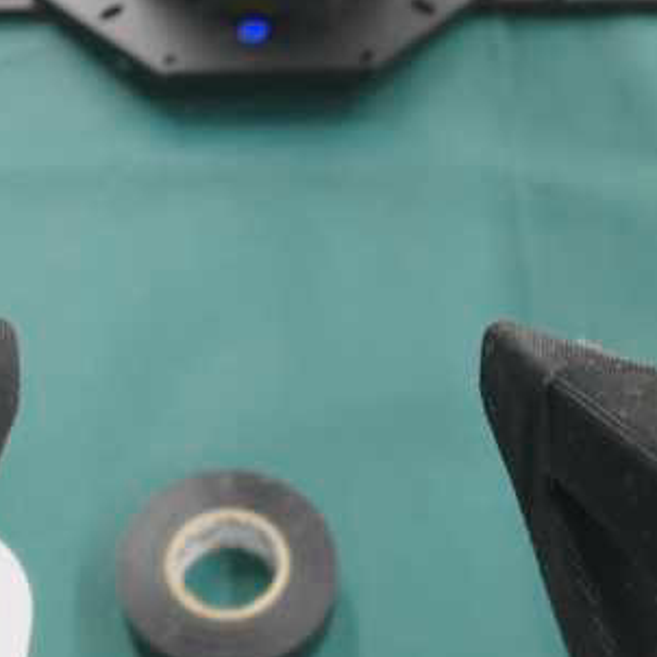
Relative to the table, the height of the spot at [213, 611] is 18 millimeters.
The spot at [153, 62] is 21 millimeters above the table.
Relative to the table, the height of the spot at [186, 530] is 18 millimeters.
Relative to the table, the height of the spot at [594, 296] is 0 millimeters.
